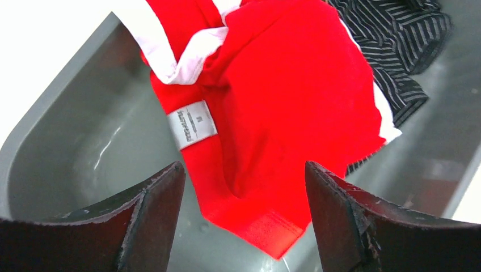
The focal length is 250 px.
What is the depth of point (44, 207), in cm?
15.2
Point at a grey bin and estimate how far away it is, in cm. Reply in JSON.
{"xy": [85, 142], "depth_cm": 17.9}
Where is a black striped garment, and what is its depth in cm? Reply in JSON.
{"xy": [392, 39], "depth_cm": 21.7}
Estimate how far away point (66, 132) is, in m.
0.160
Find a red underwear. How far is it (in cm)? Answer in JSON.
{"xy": [284, 102], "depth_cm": 15.2}
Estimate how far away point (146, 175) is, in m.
0.197
